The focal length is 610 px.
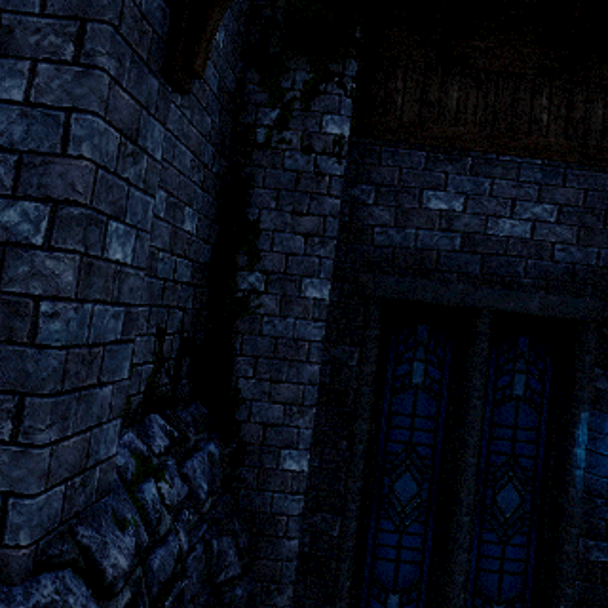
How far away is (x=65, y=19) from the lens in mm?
2525

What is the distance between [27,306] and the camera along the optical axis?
8.23 feet

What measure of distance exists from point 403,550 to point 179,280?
336 centimetres

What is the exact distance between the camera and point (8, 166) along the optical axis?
2534 mm

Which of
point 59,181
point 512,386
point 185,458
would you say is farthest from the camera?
point 512,386

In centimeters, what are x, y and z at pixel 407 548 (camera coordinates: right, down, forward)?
(103, 233, 588)

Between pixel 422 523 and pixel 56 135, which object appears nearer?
pixel 56 135

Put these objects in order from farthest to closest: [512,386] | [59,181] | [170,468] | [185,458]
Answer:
[512,386], [185,458], [170,468], [59,181]

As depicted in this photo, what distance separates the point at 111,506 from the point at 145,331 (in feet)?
4.34

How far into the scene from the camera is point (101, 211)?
106 inches

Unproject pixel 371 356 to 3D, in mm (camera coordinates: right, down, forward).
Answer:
(642, 461, 5492)

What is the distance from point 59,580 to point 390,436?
12.4 feet

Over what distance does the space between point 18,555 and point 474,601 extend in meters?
4.67

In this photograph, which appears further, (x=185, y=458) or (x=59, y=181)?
(x=185, y=458)

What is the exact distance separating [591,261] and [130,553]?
177 inches

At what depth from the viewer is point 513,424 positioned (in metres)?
5.79

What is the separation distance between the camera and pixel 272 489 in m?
5.40

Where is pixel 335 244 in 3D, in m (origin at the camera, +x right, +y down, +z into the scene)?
(0.31, -0.55, 5.45)

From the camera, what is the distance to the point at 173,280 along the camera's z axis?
4.65 meters

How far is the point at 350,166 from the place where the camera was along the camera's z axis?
568 centimetres

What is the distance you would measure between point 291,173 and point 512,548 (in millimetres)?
4112

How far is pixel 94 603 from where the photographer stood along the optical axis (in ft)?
8.97

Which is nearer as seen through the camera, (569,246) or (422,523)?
(569,246)
